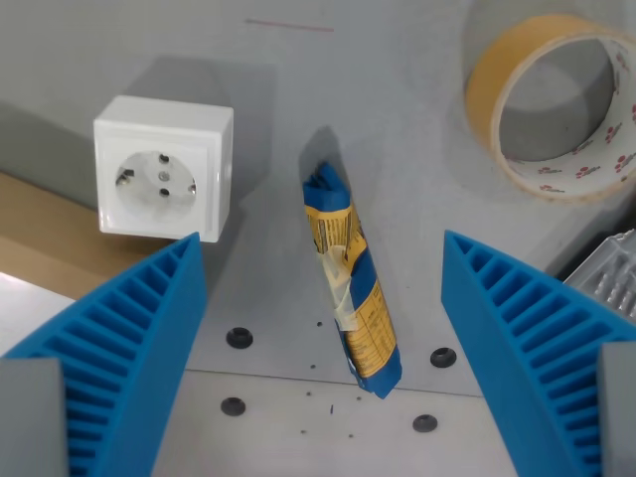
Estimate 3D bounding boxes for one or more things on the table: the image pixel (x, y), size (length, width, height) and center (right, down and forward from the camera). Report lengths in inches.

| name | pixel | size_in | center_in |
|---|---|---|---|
| white power socket | [164, 168] | [2.5, 2.4, 1.9] | [-3.1, -1.5, 12.6] |
| blue yellow wrapper | [366, 329] | [5.8, 1.2, 1.5] | [0.8, 1.1, 14.2] |

